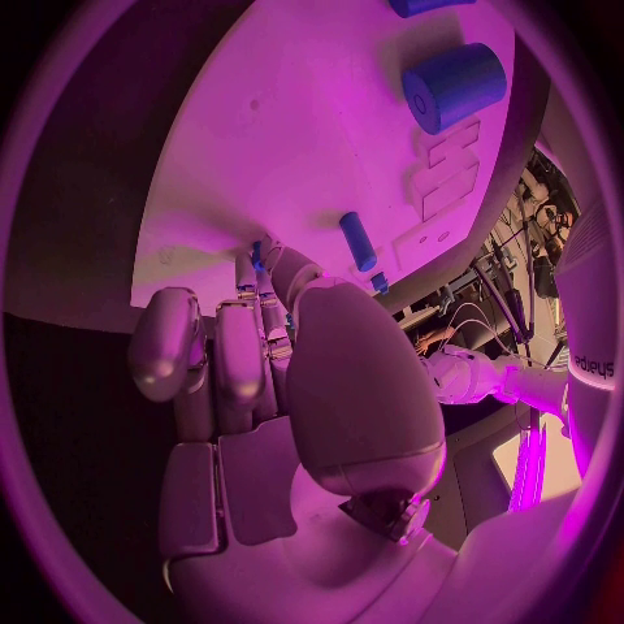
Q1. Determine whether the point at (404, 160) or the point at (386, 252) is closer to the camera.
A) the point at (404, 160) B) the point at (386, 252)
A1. A

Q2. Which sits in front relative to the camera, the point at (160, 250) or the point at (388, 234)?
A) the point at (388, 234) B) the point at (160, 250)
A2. B

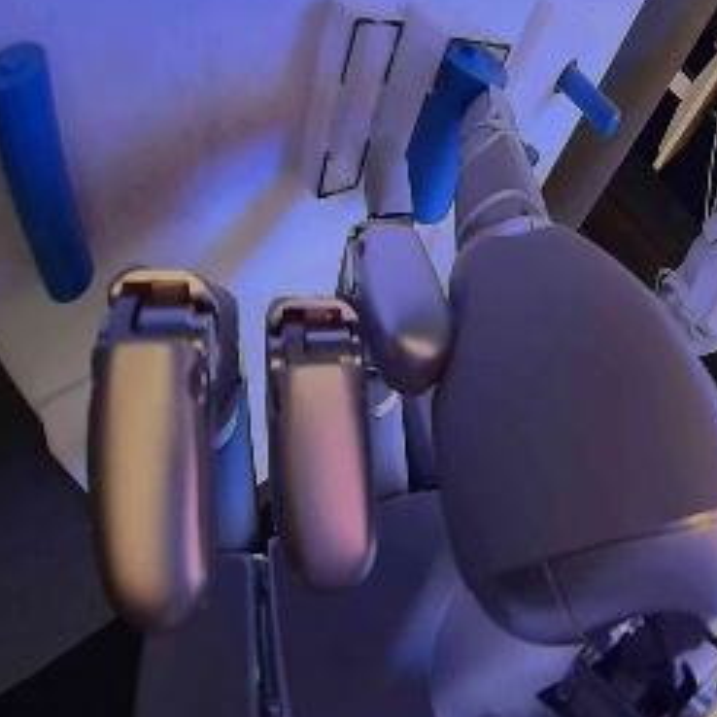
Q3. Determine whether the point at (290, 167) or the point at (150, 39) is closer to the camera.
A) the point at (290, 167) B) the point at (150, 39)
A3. B

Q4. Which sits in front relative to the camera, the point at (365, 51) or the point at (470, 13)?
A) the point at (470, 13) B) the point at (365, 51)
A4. B

